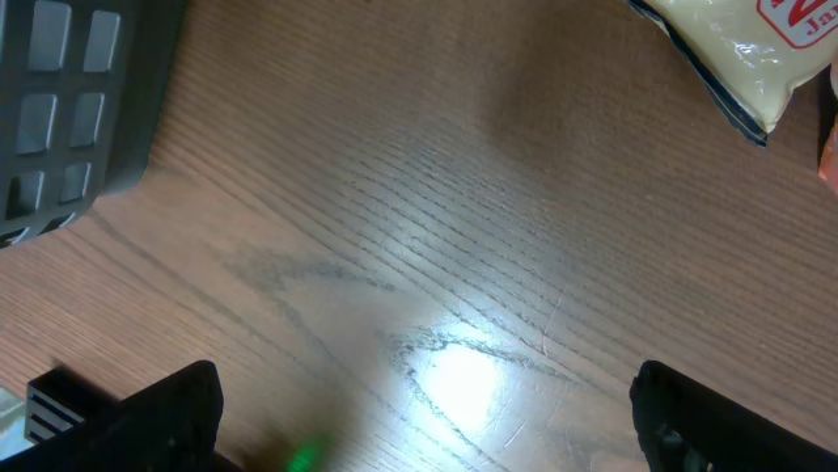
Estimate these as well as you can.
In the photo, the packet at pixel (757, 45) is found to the right of the gripper.
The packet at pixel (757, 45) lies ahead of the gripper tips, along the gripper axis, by 7.4 cm.
